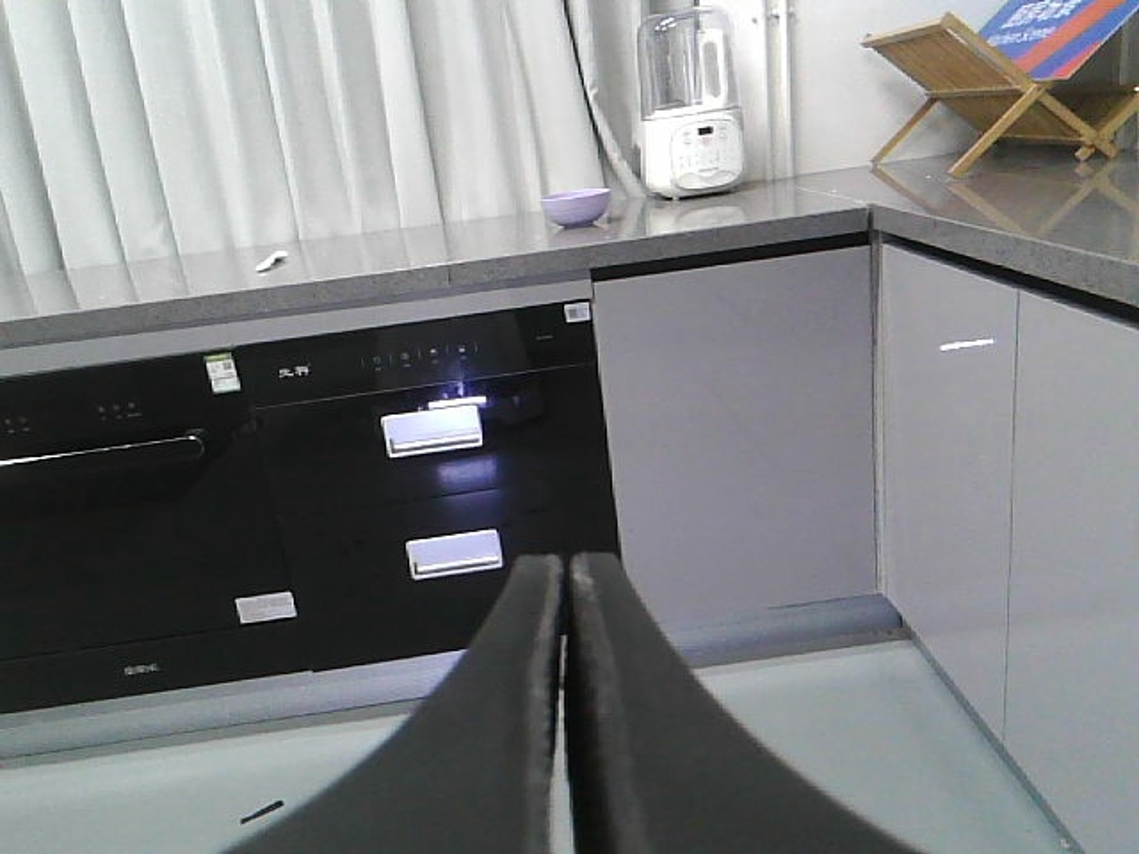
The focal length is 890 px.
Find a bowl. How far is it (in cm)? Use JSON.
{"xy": [573, 209], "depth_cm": 160.3}
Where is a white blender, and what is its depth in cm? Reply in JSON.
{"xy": [693, 107], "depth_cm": 181.8}
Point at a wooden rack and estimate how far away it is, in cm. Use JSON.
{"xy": [988, 91], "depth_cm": 162.3}
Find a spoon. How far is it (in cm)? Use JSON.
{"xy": [273, 262], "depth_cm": 167.0}
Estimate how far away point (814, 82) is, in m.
1.978
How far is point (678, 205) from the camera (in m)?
1.753
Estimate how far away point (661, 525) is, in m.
1.601
